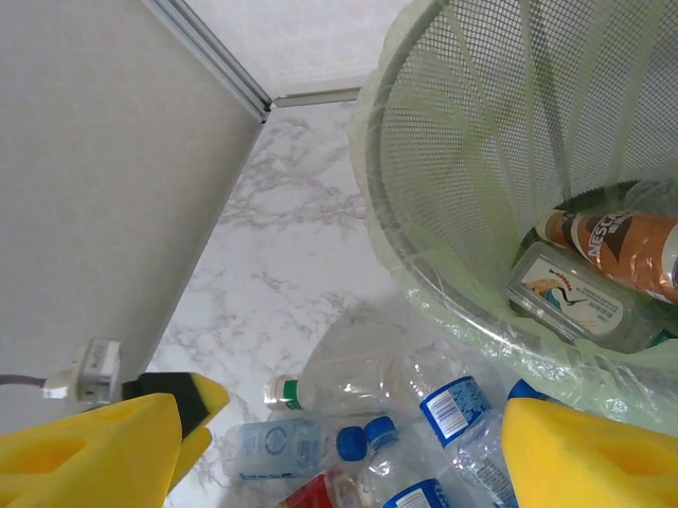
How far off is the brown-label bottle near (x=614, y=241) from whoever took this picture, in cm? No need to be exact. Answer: 31
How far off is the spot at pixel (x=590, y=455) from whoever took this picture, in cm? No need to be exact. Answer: 6
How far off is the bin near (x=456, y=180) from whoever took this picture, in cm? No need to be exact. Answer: 30
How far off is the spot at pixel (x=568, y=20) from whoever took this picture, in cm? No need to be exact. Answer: 27
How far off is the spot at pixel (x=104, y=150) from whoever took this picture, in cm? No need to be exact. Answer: 65
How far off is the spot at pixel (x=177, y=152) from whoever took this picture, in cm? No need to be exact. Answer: 75
